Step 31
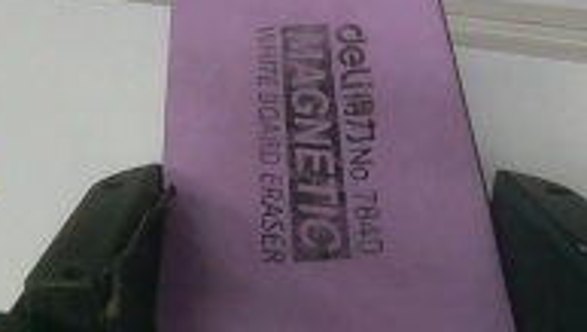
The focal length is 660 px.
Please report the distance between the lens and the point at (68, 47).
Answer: Its depth is about 22.9 cm.
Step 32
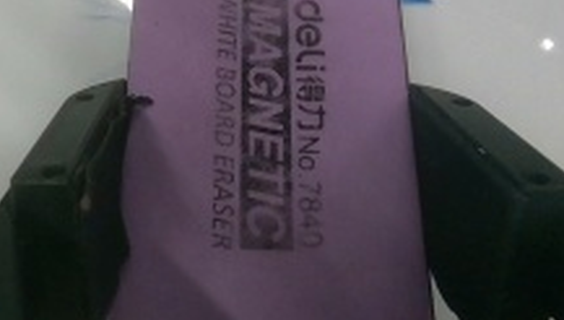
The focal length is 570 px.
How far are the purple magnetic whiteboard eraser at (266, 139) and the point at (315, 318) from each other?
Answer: Around 2.6 cm.
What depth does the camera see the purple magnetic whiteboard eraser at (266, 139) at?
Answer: Around 8.6 cm.
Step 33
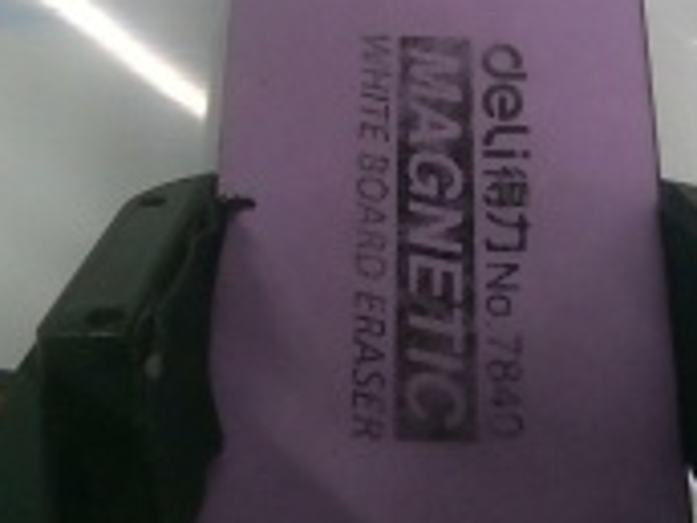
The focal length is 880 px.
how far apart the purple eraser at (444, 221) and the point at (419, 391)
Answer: ~1.7 cm
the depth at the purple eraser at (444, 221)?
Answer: I'd estimate 8.6 cm.
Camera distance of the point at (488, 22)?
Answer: I'd estimate 9.0 cm.
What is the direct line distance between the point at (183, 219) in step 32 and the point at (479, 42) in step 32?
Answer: Close to 10.0 cm.
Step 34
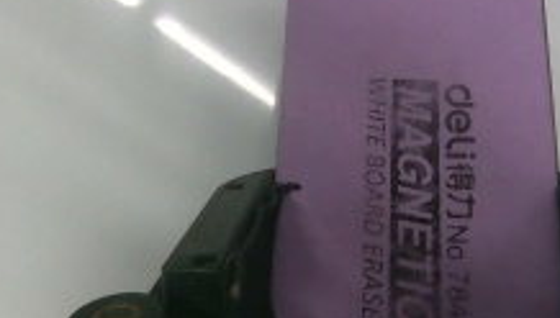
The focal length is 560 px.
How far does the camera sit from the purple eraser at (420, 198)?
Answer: Depth: 8.4 cm.
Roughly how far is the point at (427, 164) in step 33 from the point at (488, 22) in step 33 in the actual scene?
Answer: It's about 1.7 cm.
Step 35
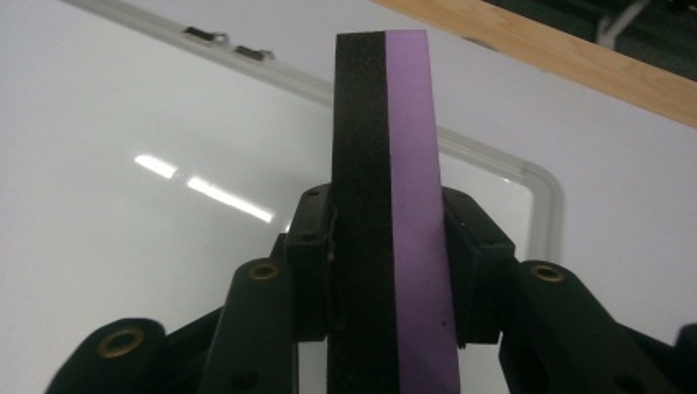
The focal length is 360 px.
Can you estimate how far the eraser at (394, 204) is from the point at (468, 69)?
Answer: Approximately 21.4 cm.
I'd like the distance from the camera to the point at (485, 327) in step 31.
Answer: Roughly 8.3 cm.
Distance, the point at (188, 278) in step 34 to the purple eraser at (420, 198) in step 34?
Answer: About 3.7 cm apart.
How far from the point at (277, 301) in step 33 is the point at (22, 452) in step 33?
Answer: Around 3.0 cm.
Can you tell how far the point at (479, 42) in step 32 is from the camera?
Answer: 14.9 cm.
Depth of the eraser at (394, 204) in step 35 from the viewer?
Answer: Approximately 8.9 cm.
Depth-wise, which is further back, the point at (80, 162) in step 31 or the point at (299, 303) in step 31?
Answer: I think the point at (80, 162) in step 31.
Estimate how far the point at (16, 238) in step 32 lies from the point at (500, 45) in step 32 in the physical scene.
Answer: The distance is about 12.7 cm.
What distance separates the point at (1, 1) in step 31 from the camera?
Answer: That's 25.1 cm.
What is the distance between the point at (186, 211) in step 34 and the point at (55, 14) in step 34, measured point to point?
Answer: It comes to 5.6 cm.
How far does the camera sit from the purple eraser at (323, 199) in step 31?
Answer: It's about 9.0 cm away.
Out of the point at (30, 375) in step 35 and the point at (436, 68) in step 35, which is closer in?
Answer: Closer: the point at (30, 375) in step 35
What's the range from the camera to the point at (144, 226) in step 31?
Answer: Looks like 8.1 cm.
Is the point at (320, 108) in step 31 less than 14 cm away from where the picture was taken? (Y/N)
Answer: Y
